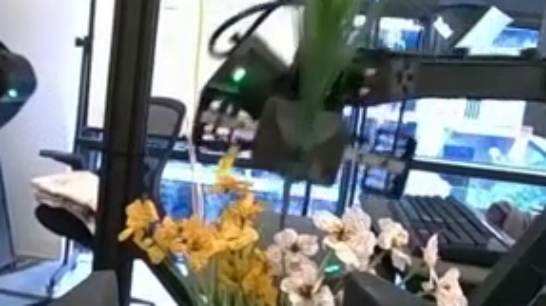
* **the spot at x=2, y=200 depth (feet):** 10.4
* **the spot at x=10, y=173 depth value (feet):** 10.5
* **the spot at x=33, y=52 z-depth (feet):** 10.4
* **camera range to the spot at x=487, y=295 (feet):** 2.0
